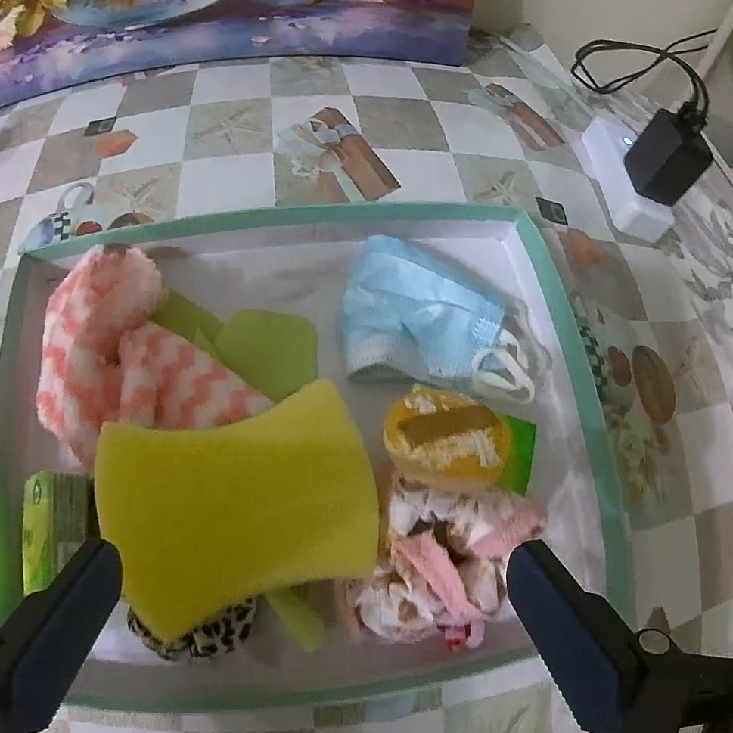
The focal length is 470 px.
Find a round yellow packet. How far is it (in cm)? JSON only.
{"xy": [442, 438], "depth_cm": 16.9}
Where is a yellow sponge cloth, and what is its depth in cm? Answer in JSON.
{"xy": [211, 520], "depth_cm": 14.6}
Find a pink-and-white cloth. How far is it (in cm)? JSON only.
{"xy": [110, 366], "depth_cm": 18.0}
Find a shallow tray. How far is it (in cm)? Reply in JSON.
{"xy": [287, 260], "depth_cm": 25.1}
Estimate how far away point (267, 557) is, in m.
0.153
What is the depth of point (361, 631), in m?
0.183
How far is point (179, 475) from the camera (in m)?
0.144
